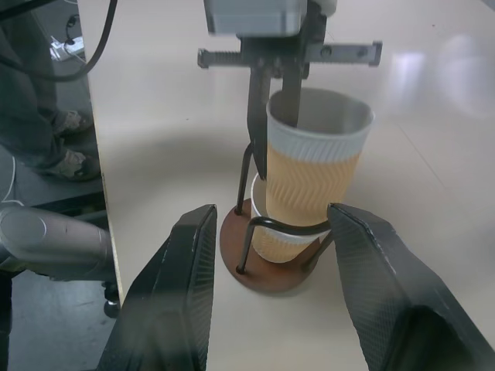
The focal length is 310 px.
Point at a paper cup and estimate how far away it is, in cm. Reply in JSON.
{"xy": [312, 158], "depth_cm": 17.5}
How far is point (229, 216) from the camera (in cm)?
33.1
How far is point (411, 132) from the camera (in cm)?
42.2
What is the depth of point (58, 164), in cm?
111.5
